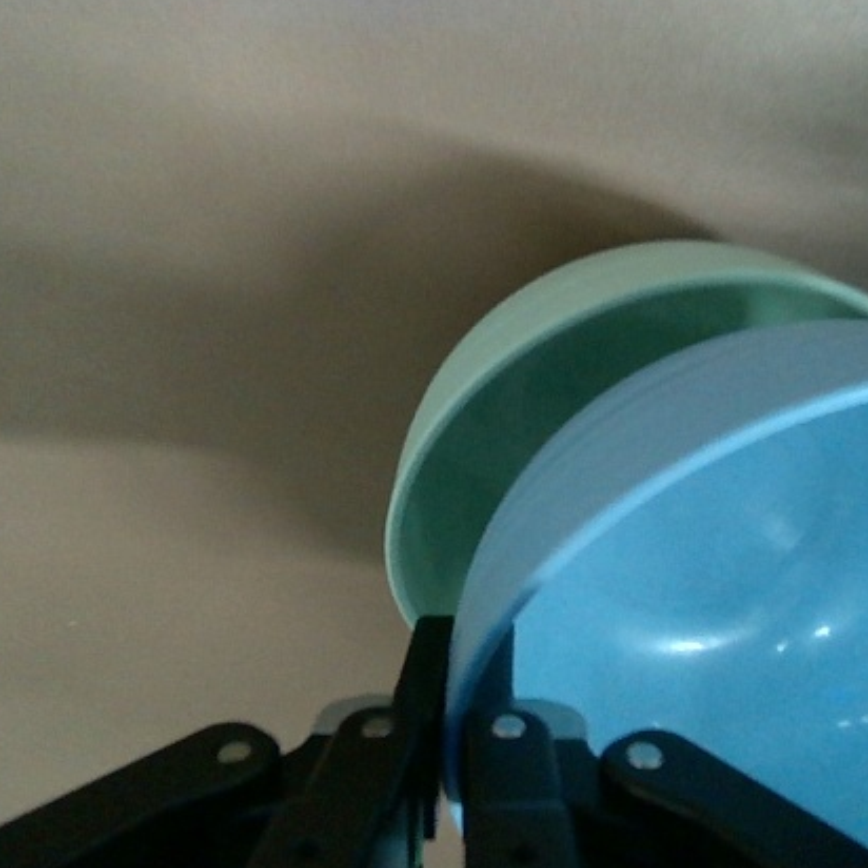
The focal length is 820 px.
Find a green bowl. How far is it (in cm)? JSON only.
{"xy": [534, 378], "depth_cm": 20.5}
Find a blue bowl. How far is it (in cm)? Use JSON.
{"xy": [866, 557], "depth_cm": 18.4}
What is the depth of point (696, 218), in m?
0.200
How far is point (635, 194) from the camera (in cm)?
19.4
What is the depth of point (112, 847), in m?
0.092
